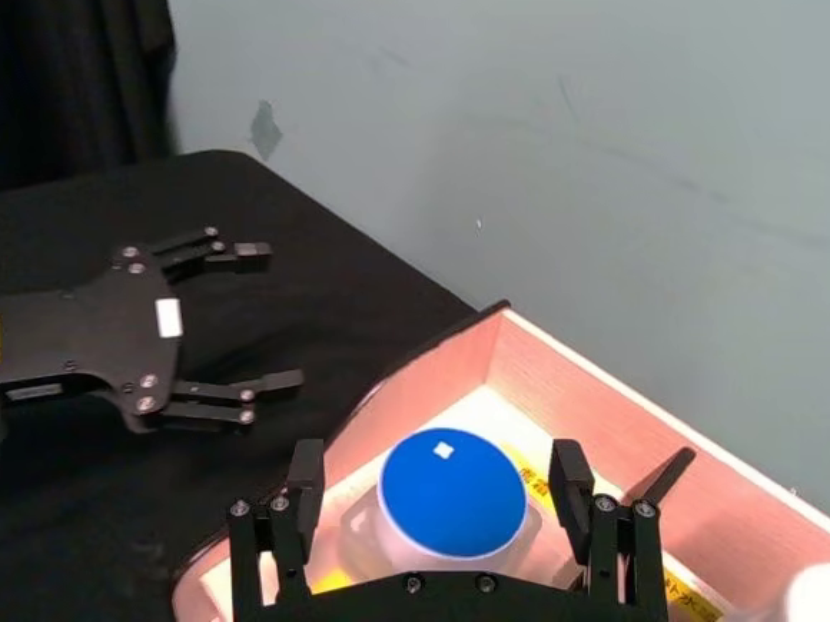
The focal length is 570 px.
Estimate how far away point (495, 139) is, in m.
0.450
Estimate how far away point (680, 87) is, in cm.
33.6
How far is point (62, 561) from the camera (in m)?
0.297
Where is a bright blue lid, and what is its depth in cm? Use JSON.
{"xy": [451, 492], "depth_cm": 19.7}
